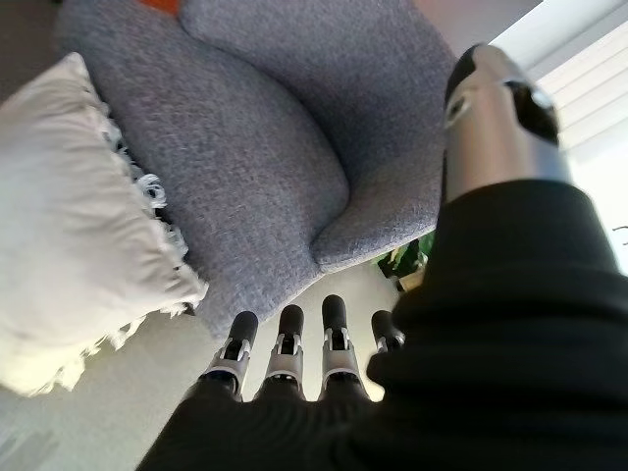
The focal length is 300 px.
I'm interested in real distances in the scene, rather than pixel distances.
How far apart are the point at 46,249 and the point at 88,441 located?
381 millimetres

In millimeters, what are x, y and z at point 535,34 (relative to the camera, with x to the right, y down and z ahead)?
(668, -597, 865)

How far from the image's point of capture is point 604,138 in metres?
1.20

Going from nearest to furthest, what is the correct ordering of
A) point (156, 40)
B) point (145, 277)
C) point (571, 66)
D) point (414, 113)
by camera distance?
point (145, 277), point (156, 40), point (414, 113), point (571, 66)

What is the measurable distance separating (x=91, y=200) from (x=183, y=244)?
0.12 m

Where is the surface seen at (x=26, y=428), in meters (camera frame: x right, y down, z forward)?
(-0.437, 0.296, 0.461)

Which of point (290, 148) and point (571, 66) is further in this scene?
point (571, 66)

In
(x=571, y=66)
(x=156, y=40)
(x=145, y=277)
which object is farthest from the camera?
(x=571, y=66)

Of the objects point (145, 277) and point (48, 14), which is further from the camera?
point (48, 14)

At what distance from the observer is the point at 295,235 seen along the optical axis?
0.53 meters

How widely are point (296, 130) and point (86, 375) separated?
2.141ft

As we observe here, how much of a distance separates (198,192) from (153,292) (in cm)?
15.0

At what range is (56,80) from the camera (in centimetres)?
39.2

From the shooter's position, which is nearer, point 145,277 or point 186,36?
point 145,277

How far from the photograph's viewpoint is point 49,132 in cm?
36.4

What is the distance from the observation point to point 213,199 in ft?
1.43

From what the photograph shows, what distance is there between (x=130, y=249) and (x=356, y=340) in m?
1.06

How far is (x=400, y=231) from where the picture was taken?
1.608ft

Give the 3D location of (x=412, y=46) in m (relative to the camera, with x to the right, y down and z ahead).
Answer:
(0.263, -0.479, 0.741)

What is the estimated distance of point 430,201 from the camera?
506 mm

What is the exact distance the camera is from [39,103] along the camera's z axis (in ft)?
1.22

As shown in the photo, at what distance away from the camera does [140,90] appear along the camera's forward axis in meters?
0.43

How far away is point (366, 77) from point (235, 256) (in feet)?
2.02
